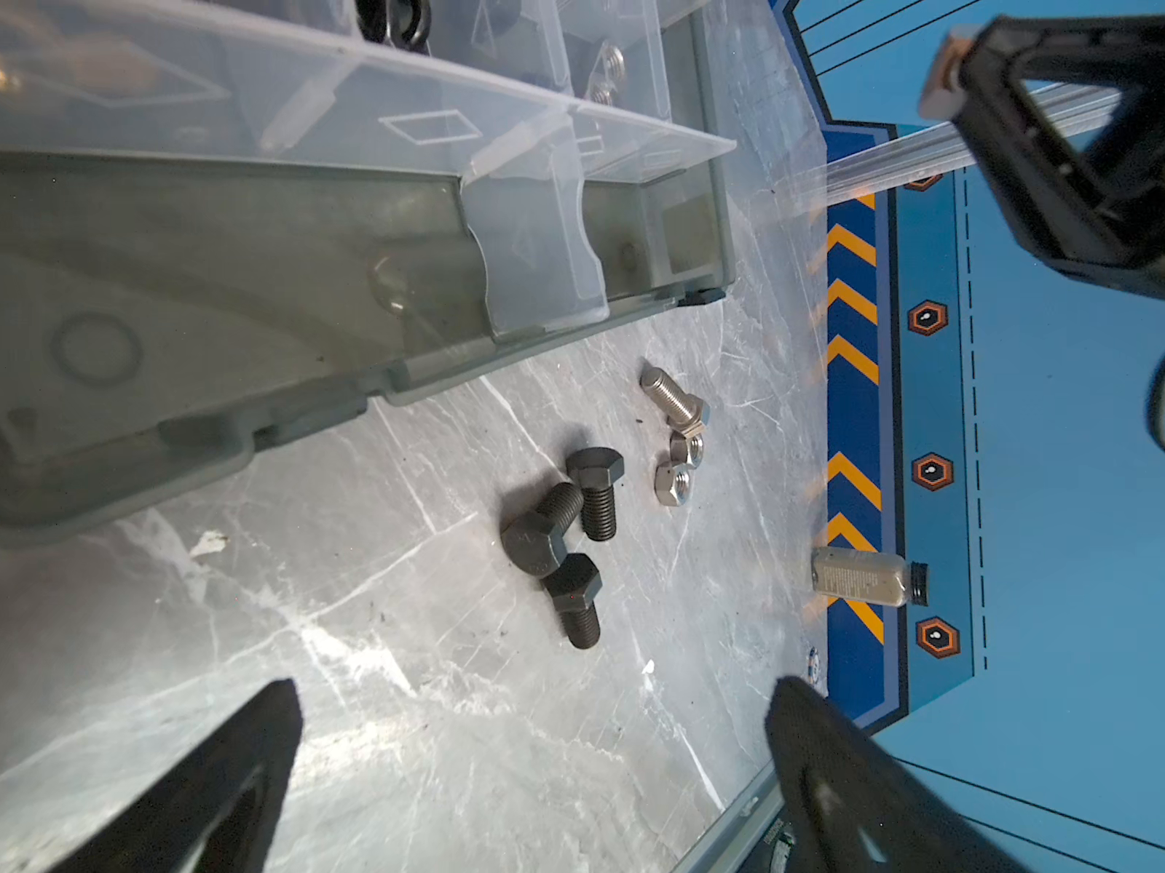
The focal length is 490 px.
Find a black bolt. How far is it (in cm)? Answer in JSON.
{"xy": [595, 465], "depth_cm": 22.8}
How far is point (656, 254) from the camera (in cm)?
29.4
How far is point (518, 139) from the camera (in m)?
0.158
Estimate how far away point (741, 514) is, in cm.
41.2
